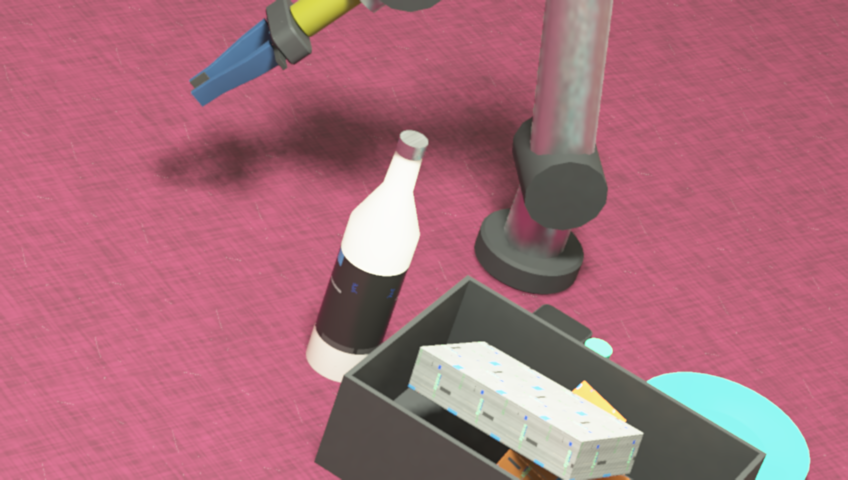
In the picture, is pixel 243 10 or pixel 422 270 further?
pixel 243 10

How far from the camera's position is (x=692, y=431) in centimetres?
318.8

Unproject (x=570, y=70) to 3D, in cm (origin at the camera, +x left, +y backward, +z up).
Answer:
(-16.2, -333.0, 18.8)

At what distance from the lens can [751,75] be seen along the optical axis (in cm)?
403.3

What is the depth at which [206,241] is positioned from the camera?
11.121ft

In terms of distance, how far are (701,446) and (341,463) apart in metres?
0.387

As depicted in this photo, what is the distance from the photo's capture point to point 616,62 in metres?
3.962

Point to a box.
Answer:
[525, 411]

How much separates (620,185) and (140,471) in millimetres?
913

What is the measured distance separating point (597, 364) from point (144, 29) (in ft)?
2.693

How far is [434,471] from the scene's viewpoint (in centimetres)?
305.3

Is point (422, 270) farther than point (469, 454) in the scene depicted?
Yes

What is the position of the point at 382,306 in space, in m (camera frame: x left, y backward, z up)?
(0.044, -3.199, -0.071)

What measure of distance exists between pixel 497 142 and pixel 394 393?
1.901ft

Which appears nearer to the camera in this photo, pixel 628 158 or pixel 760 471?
pixel 760 471

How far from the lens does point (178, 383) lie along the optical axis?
317.3cm

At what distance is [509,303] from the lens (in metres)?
3.246

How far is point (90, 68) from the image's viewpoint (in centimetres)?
360.4
